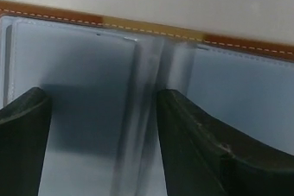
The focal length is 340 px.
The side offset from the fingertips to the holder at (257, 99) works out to 64 mm right.
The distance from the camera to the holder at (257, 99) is 139 mm.
